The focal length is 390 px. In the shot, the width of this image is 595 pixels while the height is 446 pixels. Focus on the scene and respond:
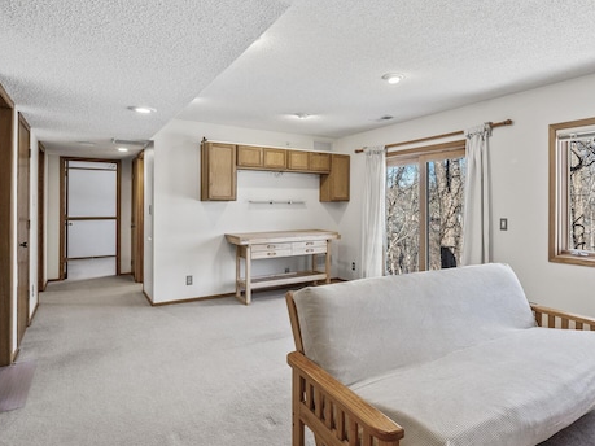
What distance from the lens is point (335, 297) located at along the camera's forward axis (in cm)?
200

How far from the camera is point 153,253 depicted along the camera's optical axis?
16.8ft

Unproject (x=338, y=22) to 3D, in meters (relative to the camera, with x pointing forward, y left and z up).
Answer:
(2.29, -0.26, 1.22)

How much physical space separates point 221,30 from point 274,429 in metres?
2.13

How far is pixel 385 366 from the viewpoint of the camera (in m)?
1.94

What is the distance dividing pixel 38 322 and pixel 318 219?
3769 mm

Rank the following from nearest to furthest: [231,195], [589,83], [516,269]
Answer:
[589,83] → [516,269] → [231,195]

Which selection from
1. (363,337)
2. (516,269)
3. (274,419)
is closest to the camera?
(363,337)

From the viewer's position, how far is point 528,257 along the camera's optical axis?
3480mm

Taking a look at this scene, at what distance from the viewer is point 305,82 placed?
3458 millimetres

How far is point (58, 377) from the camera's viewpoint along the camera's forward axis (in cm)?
310

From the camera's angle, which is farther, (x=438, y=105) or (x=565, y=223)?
(x=438, y=105)

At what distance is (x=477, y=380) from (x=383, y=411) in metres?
0.51

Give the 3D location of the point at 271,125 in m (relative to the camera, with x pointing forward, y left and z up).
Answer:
(5.39, 0.34, 1.37)

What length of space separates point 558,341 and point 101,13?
2.85 metres

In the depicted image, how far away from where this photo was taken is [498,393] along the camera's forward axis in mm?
1581

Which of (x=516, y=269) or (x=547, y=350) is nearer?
(x=547, y=350)

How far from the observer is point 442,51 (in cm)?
264

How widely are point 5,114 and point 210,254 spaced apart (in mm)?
2759

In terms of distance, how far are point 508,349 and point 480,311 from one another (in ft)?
1.13

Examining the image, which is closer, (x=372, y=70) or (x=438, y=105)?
(x=372, y=70)

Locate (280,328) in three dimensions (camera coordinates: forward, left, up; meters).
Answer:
(4.10, 0.16, -1.09)

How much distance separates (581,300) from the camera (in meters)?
3.09
